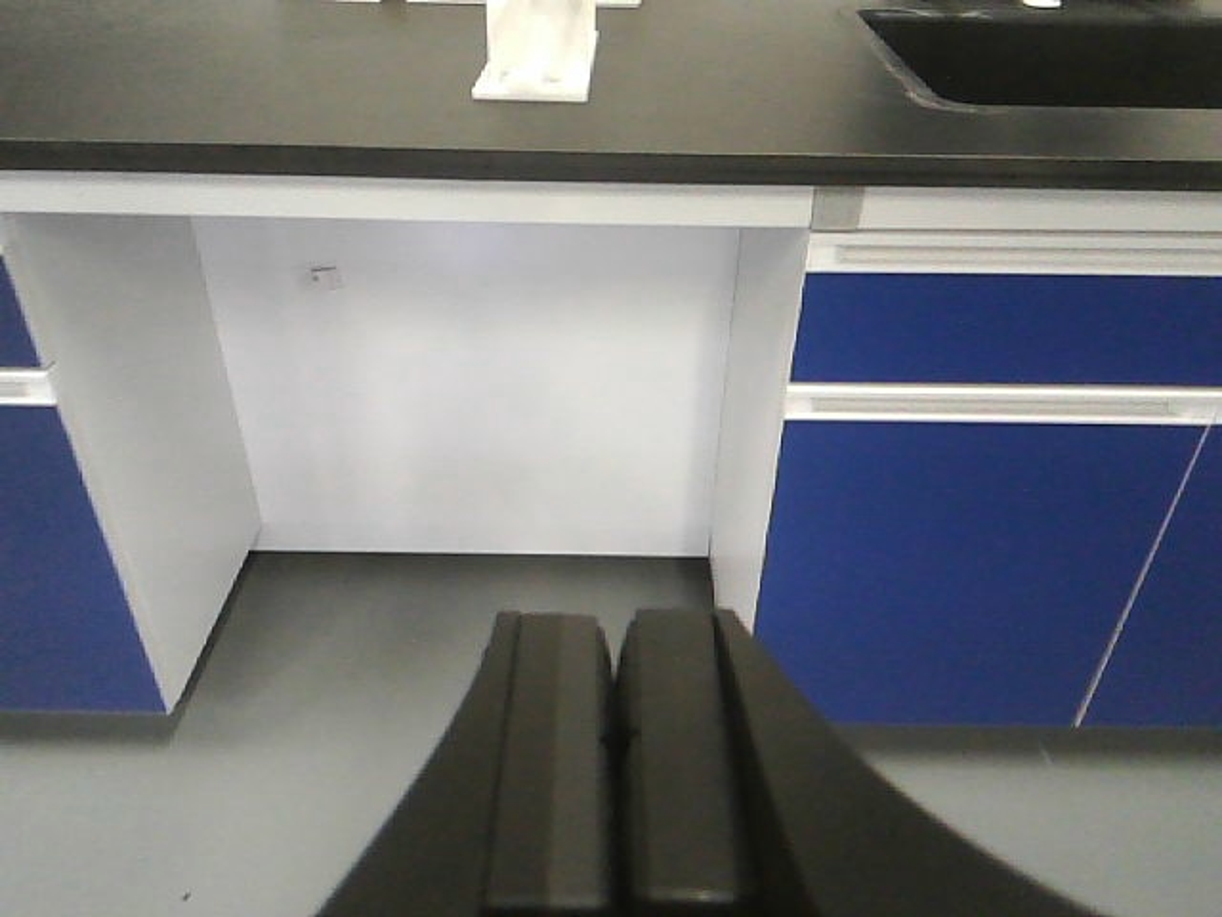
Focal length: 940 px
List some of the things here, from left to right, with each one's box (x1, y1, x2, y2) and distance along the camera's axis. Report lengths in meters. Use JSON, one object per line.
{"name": "blue cabinet", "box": [0, 407, 164, 713], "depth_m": 1.037}
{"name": "blue cabinet", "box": [0, 258, 38, 367], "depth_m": 0.828}
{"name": "white plastic stand", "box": [472, 0, 598, 103], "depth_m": 0.838}
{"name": "blue cabinet", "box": [756, 422, 1199, 724], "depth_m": 0.977}
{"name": "blue cabinet", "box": [792, 273, 1222, 386], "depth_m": 0.824}
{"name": "black sink", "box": [861, 10, 1222, 109], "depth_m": 1.184}
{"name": "blue cabinet", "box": [1085, 430, 1222, 728], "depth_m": 1.058}

